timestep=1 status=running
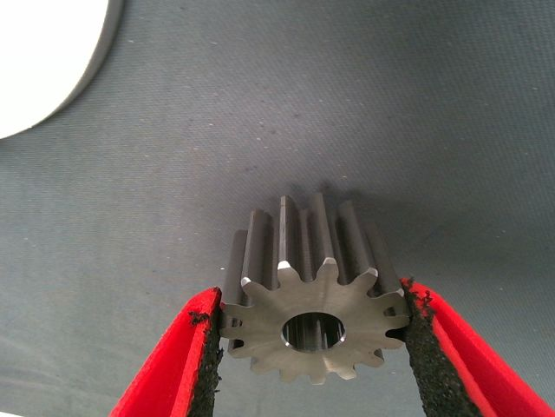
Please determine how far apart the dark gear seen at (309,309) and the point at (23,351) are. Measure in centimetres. 19.3 centimeters
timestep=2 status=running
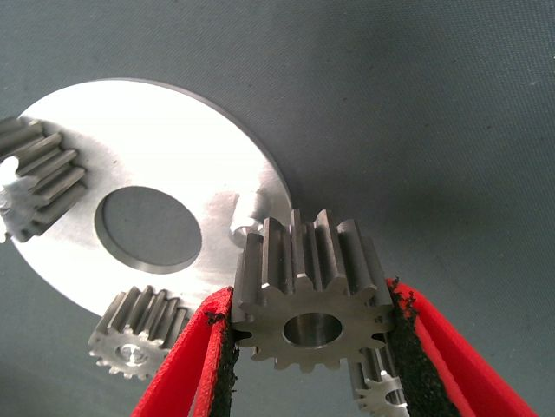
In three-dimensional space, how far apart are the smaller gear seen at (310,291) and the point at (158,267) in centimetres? 12.4 centimeters
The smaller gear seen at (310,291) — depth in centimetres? 7.6 centimeters
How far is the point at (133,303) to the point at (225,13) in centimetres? 14.1 centimeters
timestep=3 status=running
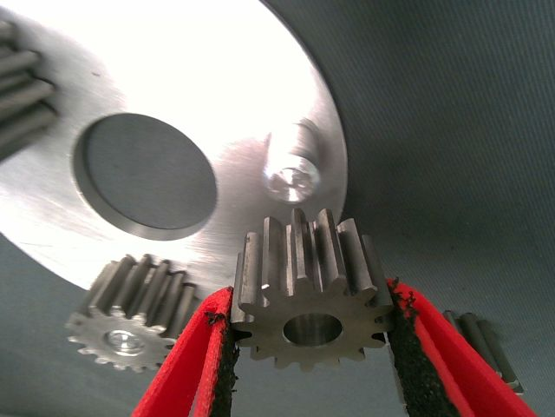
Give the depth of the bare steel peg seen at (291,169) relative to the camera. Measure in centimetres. 8.2 centimeters
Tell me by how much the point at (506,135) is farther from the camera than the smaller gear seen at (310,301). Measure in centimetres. 3.1 centimeters
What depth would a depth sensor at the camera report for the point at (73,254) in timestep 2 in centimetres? 16.6 centimeters
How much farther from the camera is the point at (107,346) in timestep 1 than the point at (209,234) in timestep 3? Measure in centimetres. 4.8 centimeters
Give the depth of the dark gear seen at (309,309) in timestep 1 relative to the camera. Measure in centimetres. 8.0 centimeters
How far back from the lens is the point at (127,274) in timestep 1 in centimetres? 14.1 centimeters
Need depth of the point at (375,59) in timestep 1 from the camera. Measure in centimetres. 8.7 centimeters
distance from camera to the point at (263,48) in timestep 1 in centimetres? 8.7 centimeters
